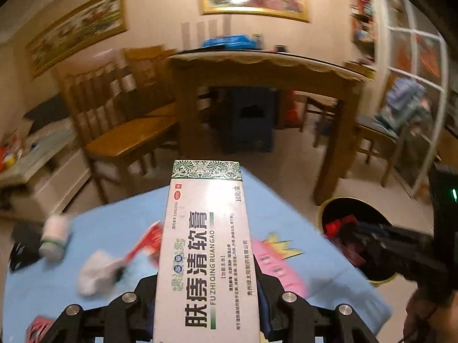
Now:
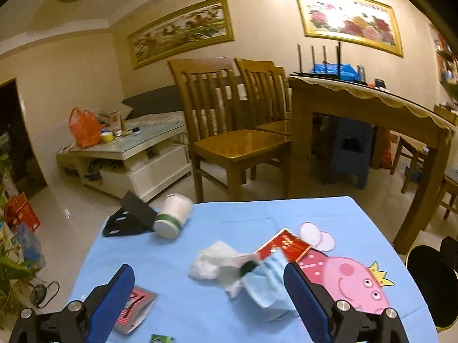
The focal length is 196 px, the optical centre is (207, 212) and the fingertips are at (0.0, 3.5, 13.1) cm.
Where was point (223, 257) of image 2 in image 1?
[98, 268]
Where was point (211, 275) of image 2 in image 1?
[91, 290]
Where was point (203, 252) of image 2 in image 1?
[84, 266]
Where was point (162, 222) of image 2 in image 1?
[43, 247]
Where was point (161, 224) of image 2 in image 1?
[43, 250]
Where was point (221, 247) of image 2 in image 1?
[97, 257]
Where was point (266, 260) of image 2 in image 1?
[132, 262]
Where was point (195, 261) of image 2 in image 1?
[79, 277]
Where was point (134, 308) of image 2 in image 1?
[40, 338]
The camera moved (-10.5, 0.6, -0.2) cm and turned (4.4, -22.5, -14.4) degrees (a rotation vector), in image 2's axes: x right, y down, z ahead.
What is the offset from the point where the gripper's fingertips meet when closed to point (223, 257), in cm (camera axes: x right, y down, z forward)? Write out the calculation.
Match in image 1: (98, 268)
Lens distortion: too large to triangulate
Depth ≈ 30.6 cm
Right of the camera ≈ 2.5 cm
Down from the camera ≈ 7.3 cm
Offset = (right, down, depth) - fingertips = (2.5, 7.3, 30.6) - (0.0, 3.5, 13.1) = (2.5, 3.8, 17.5) cm
Between the fingers? no
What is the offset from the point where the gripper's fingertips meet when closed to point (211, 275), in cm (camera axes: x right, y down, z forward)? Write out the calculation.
Match in image 1: (91, 290)
Lens distortion: too large to triangulate
Depth ≈ 29.2 cm
Right of the camera ≈ 0.7 cm
Down from the camera ≈ 9.9 cm
Offset = (right, down, depth) - fingertips = (0.7, 9.9, 29.2) - (0.0, 3.5, 13.1) = (0.7, 6.4, 16.1) cm
Between the fingers? no
